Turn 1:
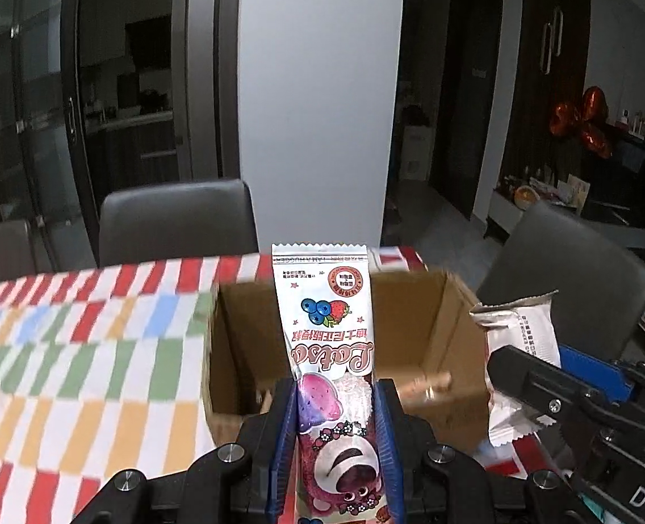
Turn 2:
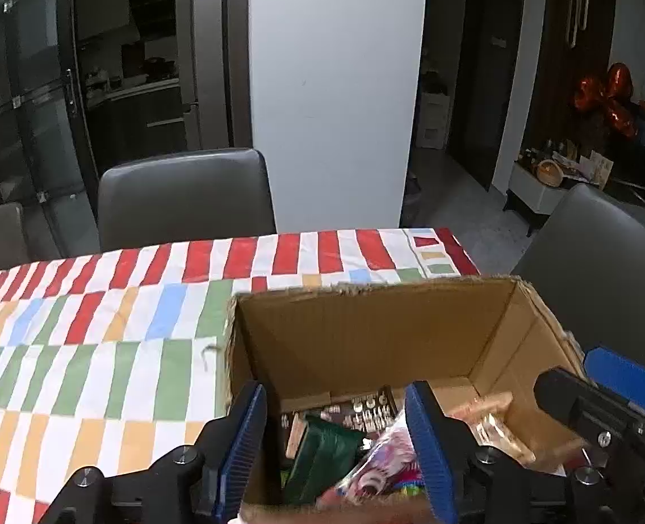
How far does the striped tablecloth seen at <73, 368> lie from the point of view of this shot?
around 34.5 cm
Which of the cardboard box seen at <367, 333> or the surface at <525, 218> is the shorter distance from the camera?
the cardboard box seen at <367, 333>
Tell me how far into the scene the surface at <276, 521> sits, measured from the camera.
around 13.2 cm
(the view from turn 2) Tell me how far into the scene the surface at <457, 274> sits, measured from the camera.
around 50.5 cm
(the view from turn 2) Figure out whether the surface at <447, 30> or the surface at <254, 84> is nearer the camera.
the surface at <254, 84>
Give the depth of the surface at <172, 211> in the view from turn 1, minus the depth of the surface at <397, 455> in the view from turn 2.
48.8 cm
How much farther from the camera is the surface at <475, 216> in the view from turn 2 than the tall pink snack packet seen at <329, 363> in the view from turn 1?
208.3 cm
